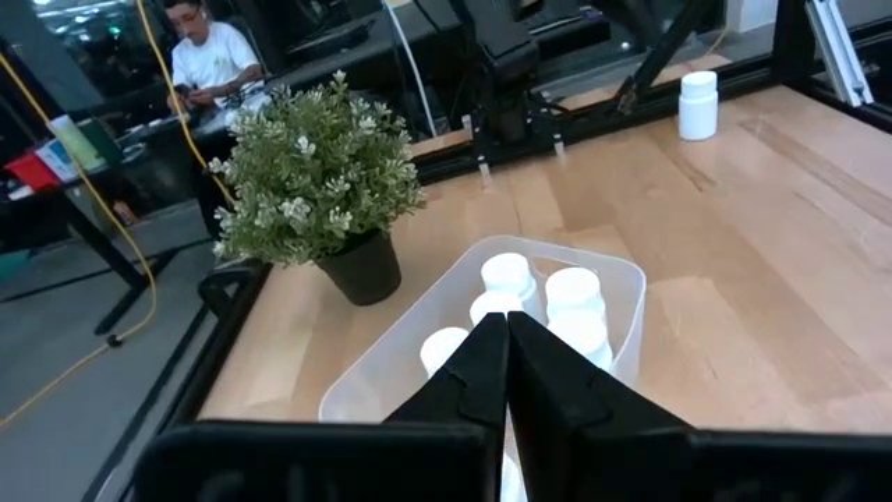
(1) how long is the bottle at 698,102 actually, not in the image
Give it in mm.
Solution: 77
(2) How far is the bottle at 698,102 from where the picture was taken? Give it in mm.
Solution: 513
